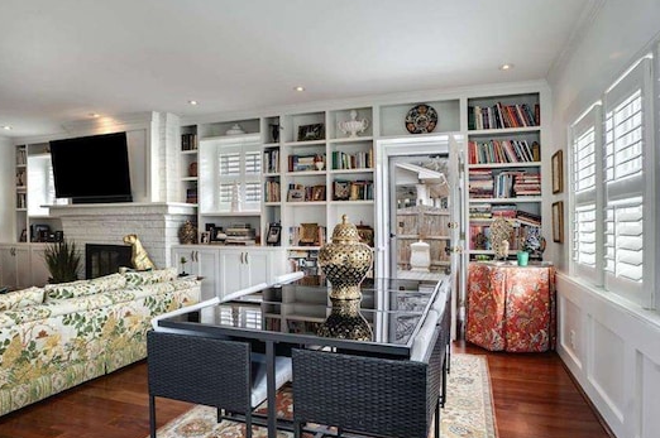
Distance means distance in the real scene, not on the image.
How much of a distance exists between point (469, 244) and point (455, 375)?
1629 mm

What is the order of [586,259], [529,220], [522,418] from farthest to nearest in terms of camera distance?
1. [529,220]
2. [586,259]
3. [522,418]

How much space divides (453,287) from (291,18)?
8.67 ft

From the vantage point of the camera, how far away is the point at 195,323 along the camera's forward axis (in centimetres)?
162

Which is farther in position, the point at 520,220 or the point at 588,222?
the point at 520,220

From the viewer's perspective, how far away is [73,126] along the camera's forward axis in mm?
5559

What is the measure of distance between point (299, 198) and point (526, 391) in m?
3.16

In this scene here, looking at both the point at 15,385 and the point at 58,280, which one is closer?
the point at 15,385

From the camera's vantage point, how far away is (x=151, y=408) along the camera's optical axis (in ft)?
5.67

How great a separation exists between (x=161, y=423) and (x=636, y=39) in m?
3.17

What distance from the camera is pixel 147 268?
482cm

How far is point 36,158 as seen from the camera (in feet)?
21.2

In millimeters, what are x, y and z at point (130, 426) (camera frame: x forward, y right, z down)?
(2234, -1102, 1154)

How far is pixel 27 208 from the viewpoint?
6.41 metres

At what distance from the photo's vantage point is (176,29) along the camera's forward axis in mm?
2879

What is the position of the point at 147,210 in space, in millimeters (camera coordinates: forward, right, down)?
(5122, -2290, -106)

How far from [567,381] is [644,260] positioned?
1.39 metres

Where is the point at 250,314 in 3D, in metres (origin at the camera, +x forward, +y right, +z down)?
(1.76, -0.34, 0.42)

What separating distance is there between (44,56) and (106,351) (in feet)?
7.88

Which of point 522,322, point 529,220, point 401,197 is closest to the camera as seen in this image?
point 522,322

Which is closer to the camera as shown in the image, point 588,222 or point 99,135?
point 588,222

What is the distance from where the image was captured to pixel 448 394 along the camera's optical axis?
255 centimetres

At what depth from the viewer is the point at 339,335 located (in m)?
1.44
